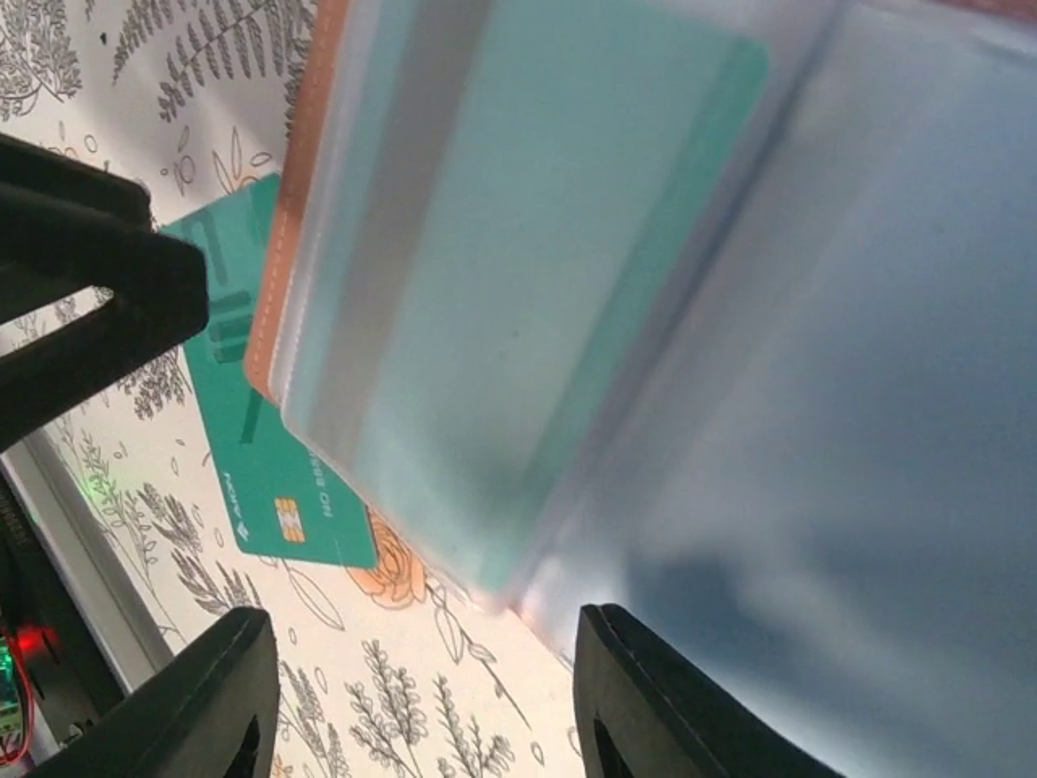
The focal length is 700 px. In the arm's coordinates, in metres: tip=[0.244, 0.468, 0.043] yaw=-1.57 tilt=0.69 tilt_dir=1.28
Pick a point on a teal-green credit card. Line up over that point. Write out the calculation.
Teal-green credit card: at (295, 511)
Where the gripper would land: (511, 585)
Error right in the picture: about -0.069 m
Error up in the picture: about -0.010 m (measured in the arm's xy plane; from this camera angle, the point appears above the landing spot)
Picture right, in the arm's axes = (cos(yaw), sin(yaw)) = (cos(-1.57), sin(-1.57)) = (0.001, -1.000)
Picture up, in the arm's axes = (-sin(yaw), cos(yaw)) = (1.000, 0.001)
Move = error right * picture right + error up * picture up = -0.069 * (0.001, -1.000) + (-0.010) * (1.000, 0.001) = (-0.010, 0.069) m
Goal = tip + move = (0.244, 0.468) + (-0.010, 0.069) = (0.234, 0.537) m
Distance to move = sqrt((-0.010)^2 + 0.069^2) = 0.070 m
Lined up before moving (within 0.02 m)? 0.070 >= 0.02, so no
